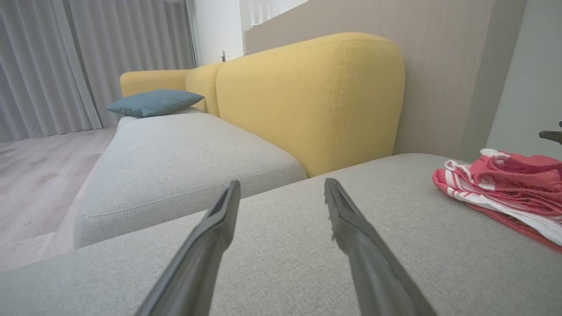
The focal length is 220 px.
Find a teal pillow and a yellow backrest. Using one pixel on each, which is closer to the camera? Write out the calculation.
Teal pillow: at (159, 102), depth: about 138.0 cm
Yellow backrest: at (311, 92), depth: about 60.1 cm
Depths: 60.1 < 138.0
Closer: yellow backrest
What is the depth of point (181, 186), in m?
0.480
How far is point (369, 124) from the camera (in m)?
0.609
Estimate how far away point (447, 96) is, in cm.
59.1
